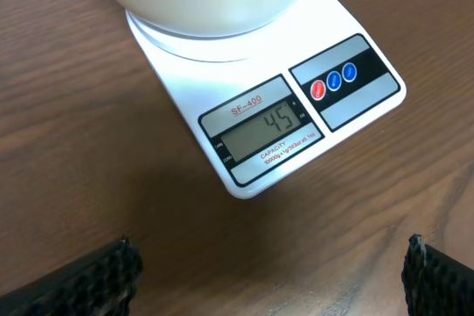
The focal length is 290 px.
Q1. the spot where the white digital scale at x=278, y=88 is: what camera-relative move (left/right, up/down, forward/back) gets the display at x=273, y=123 there? Give it in m.
A1. 0.004 m to the right, 0.025 m up and 0.007 m forward

Q2. Is the display thinner than 0.009 m across? Yes or no?
A2. no

